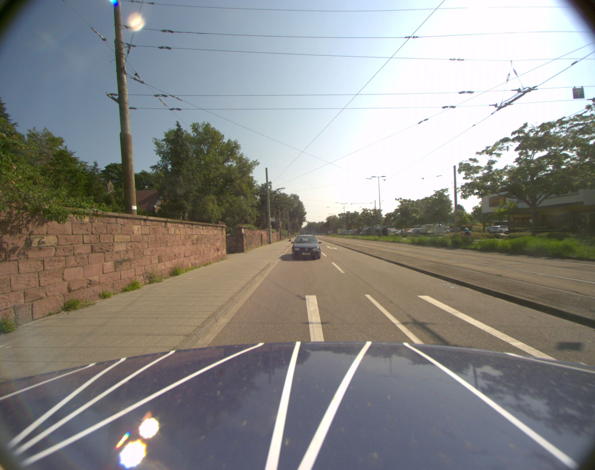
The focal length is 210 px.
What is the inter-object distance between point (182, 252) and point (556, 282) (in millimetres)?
12010

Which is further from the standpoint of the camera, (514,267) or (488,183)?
(488,183)

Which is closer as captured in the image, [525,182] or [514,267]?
[514,267]

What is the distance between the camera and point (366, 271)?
9152 mm

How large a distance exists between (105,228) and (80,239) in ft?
1.96

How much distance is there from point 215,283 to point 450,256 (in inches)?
506

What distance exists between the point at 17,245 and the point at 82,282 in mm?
1211

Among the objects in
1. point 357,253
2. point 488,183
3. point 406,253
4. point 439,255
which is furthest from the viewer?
point 488,183

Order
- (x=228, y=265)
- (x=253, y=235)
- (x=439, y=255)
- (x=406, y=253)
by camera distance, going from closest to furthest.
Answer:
(x=228, y=265) → (x=439, y=255) → (x=406, y=253) → (x=253, y=235)

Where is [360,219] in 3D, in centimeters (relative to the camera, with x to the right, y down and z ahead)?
(2034, -584, 6866)

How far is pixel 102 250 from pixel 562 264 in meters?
15.7

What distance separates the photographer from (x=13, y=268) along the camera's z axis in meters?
3.26

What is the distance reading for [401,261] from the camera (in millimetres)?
11055

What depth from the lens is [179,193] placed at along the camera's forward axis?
1828cm

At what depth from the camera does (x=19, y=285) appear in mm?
3329

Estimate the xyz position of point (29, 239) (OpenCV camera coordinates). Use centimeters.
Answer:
(-445, 4, 346)

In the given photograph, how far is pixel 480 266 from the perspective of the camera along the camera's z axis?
8.96 m

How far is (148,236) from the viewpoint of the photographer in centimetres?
612

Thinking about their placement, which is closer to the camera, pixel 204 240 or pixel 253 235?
pixel 204 240

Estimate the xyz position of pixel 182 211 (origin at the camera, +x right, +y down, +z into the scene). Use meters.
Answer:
(-10.16, -2.25, 18.25)

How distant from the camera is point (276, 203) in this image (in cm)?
4234

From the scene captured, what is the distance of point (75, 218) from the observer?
374cm

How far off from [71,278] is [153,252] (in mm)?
2281
